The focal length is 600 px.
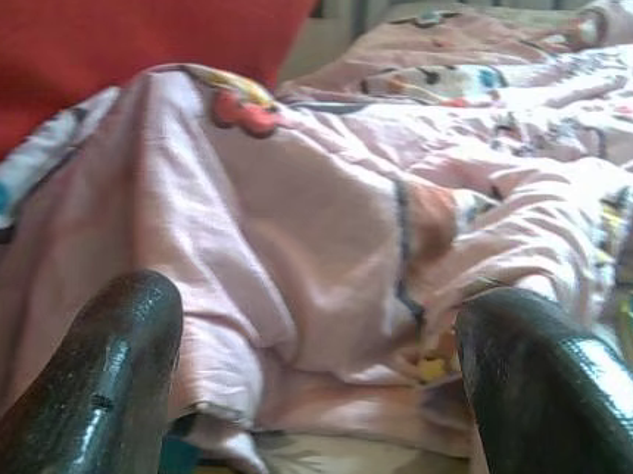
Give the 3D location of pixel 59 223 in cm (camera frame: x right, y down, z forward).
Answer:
(-14.5, -0.8, 32.5)

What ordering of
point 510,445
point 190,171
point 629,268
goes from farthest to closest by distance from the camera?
1. point 629,268
2. point 190,171
3. point 510,445

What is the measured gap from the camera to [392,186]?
39.1 cm

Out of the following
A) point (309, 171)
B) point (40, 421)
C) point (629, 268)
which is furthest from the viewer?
point (629, 268)

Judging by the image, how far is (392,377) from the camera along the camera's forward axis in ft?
1.23

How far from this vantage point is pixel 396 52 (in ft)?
3.42

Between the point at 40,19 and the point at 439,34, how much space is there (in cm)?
93.8

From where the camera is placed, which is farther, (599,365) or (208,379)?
(208,379)

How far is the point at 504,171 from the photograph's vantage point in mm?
514

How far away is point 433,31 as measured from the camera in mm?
1189

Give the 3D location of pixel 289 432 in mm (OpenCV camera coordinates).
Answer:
(-17, 120, 357)

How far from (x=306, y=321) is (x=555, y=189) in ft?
0.65

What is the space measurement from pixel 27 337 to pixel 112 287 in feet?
0.79

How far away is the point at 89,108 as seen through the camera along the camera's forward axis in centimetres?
46.2

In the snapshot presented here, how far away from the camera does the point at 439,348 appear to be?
1.077 feet

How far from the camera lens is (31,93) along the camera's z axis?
38.6 centimetres

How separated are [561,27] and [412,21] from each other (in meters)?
0.28

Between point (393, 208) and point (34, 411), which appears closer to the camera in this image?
point (34, 411)

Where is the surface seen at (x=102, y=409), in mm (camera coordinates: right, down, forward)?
(-23, 19, 61)

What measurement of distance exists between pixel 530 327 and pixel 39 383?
0.06 m

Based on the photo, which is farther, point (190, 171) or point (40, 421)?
point (190, 171)

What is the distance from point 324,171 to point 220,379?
0.15 m

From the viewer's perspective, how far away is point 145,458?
2.94 inches
